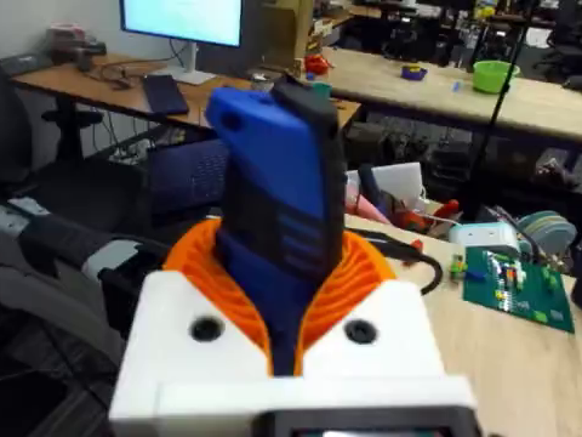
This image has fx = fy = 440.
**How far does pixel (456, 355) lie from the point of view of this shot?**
62 centimetres

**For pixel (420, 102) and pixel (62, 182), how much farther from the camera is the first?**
28 centimetres

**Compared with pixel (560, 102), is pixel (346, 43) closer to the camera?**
no

